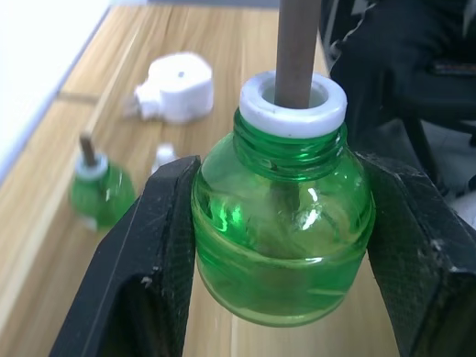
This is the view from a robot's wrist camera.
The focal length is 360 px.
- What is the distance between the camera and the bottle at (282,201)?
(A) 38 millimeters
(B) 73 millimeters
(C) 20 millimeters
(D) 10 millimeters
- (B) 73 millimeters
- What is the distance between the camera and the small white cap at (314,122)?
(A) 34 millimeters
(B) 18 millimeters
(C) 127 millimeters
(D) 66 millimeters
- (D) 66 millimeters
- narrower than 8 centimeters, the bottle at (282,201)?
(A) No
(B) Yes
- (B) Yes
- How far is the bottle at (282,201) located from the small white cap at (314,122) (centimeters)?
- 1.7 centimeters.
